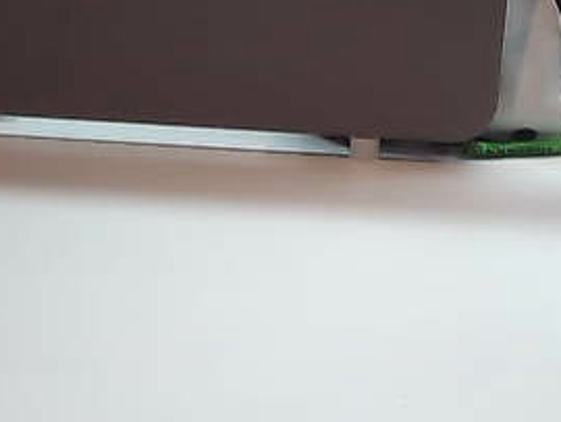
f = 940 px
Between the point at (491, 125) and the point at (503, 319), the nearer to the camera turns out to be the point at (503, 319).
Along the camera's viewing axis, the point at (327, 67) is 70.4 cm out.
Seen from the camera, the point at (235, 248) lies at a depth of 60.6 cm.
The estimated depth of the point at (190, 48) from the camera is 71.9 cm.
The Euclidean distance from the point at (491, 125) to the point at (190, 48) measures 23.6 cm.
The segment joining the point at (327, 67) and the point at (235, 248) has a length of 17.6 cm.
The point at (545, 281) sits 56.0 cm from the camera.
